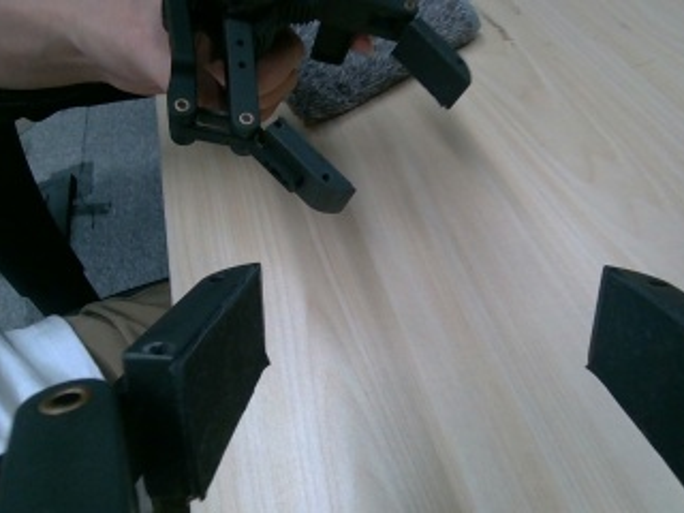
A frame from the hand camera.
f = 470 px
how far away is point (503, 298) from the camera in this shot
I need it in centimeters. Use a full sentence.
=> Seen from the camera, point (503, 298) lies at a depth of 21.7 centimetres.
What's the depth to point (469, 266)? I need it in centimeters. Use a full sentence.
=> From the viewpoint of this photo, point (469, 266) is 23.0 centimetres away.
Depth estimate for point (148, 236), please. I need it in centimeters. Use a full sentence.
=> The camera sees point (148, 236) at a depth of 121.1 centimetres.
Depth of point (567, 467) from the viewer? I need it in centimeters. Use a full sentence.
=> From the viewpoint of this photo, point (567, 467) is 17.1 centimetres away.
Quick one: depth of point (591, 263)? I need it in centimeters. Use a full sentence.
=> The scene depth at point (591, 263) is 21.8 centimetres.
